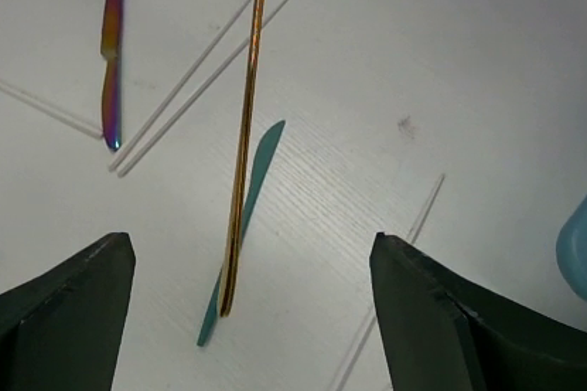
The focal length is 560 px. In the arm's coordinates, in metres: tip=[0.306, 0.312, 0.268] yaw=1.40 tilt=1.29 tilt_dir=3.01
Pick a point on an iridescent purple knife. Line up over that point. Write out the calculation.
Iridescent purple knife: at (113, 14)
Going straight down, the gripper lands at: (313, 356)
Error right in the image ≈ -0.174 m
Error up in the image ≈ 0.313 m
Image right, in the arm's axes = (cos(yaw), sin(yaw)) = (cos(1.40), sin(1.40)) = (0.170, 0.985)
Image up, in the arm's axes = (-sin(yaw), cos(yaw)) = (-0.985, 0.170)
Move = error right × image right + error up × image up = -0.174 × (0.170, 0.985) + 0.313 × (-0.985, 0.170) = (-0.338, -0.118) m
Target = tip + move = (0.306, 0.312) + (-0.338, -0.118) = (-0.032, 0.194) m
Distance to move = √((-0.338)² + (-0.118)²) = 0.358 m
Lined up before moving (within 0.02 m)? 0.358 ≥ 0.02, so no
